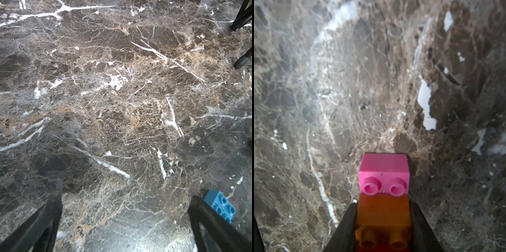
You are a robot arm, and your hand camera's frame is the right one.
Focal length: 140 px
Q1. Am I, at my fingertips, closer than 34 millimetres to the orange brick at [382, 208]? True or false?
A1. true

